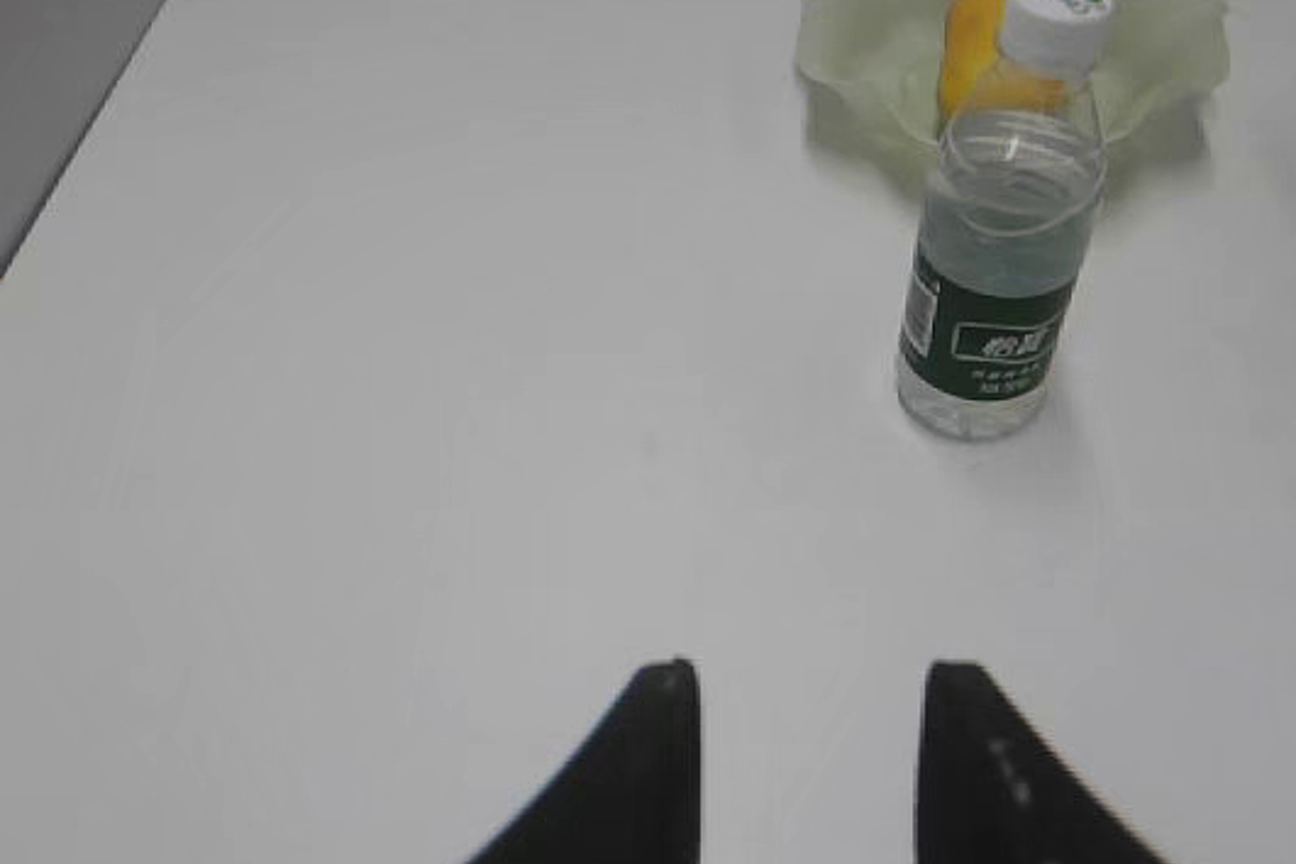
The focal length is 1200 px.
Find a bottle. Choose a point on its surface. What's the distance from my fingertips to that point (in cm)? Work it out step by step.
Where the fingertips would meet: pixel (808, 781), depth ≈ 12.0 cm
Bottle: pixel (1011, 201), depth ≈ 37.6 cm
Forward = object depth - fingertip depth = 37.6 - 12.0 = 25.6 cm
Right of the fingertips ≈ 6.9 cm
Down from the fingertips ≈ -10.6 cm
Straight-line distance = sqrt(forward^2 + right^2 + down^2) = sqrt(25.6^2 + 6.9^2 + (-10.6)^2) = 28.6 cm
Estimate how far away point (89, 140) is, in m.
0.56
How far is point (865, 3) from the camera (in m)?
0.61
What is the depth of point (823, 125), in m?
0.59
